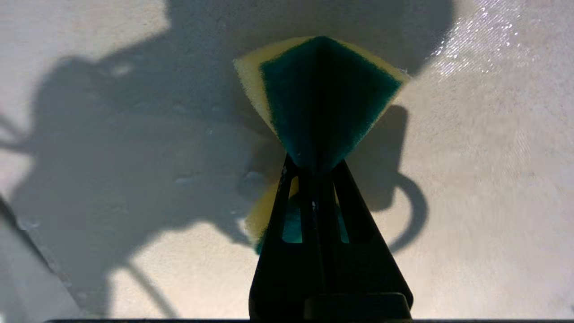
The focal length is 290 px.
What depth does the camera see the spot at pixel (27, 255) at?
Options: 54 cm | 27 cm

27 cm

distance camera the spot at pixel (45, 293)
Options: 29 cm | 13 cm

29 cm

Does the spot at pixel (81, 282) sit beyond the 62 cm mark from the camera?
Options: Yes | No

No

